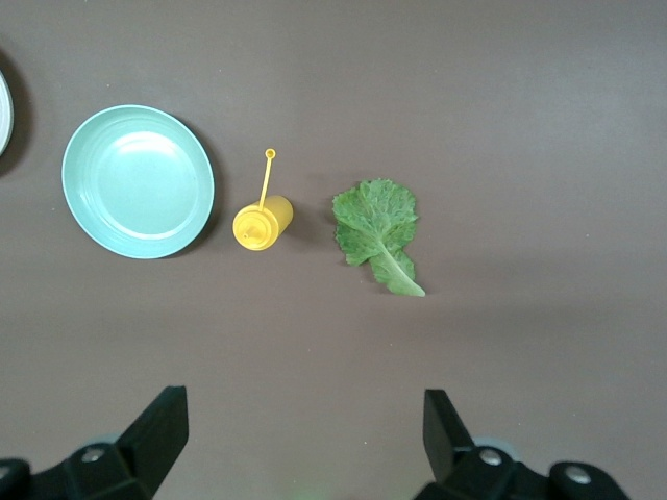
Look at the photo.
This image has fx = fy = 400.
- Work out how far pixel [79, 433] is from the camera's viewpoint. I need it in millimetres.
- 629 mm
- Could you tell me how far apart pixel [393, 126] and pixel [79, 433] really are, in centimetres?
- 66.6 cm
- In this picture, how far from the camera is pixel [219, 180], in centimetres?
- 54.6 cm
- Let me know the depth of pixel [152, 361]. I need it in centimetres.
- 60.3 cm
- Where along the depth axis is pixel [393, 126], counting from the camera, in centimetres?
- 52.9 cm
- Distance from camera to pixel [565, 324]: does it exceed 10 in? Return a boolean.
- true
